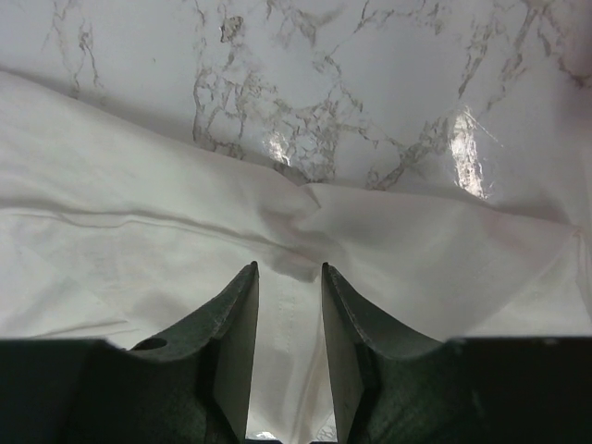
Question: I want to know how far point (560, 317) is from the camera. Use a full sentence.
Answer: From the lens, point (560, 317) is about 14.5 cm away.

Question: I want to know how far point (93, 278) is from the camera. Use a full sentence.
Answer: From the lens, point (93, 278) is about 20.6 cm away.

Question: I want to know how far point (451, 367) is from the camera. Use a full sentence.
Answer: From the lens, point (451, 367) is about 3.6 cm away.

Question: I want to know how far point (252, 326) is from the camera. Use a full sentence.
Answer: From the lens, point (252, 326) is about 12.2 cm away.

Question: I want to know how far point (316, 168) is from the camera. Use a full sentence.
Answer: From the lens, point (316, 168) is about 16.3 cm away.

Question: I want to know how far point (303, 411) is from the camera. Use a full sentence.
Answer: From the lens, point (303, 411) is about 16.5 cm away.

